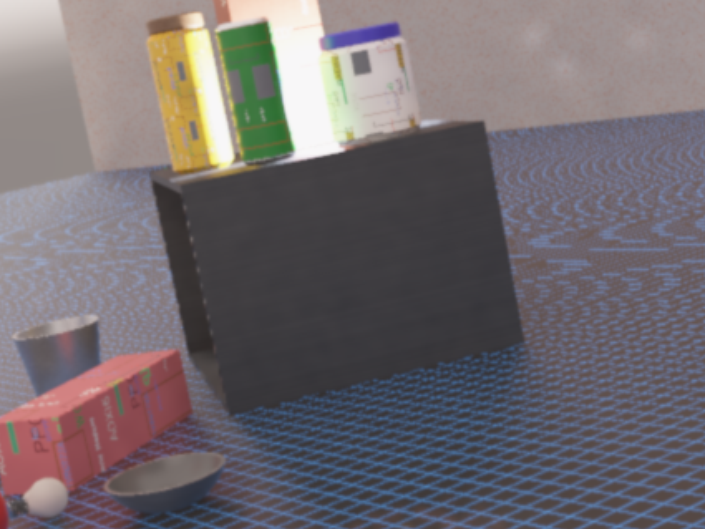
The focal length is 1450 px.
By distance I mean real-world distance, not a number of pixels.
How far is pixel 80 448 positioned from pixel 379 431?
24.5cm

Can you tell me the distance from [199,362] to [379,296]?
294mm

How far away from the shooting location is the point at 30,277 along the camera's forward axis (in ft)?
8.979

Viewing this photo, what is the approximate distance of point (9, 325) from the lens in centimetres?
216.8

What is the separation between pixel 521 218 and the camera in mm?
2239

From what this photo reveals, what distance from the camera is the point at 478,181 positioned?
1.360 metres

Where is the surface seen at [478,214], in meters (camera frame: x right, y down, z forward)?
(0.118, -0.047, 1.363)

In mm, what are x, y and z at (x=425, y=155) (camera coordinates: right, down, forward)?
(68, -102, 1345)

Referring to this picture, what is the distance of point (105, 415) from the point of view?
1.231 meters

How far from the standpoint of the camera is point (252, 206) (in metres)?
1.313

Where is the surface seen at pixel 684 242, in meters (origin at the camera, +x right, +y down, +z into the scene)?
(0.400, -0.026, 1.750)

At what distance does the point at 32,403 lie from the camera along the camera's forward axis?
1.238m

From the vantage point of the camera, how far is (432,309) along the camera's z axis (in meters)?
1.362

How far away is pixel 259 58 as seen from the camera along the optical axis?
4.408ft

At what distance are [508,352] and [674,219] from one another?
0.658m
